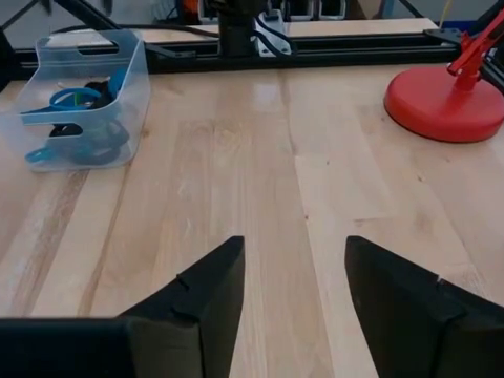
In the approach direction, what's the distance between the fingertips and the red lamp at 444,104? Around 33.2 cm
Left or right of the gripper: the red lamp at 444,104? Right
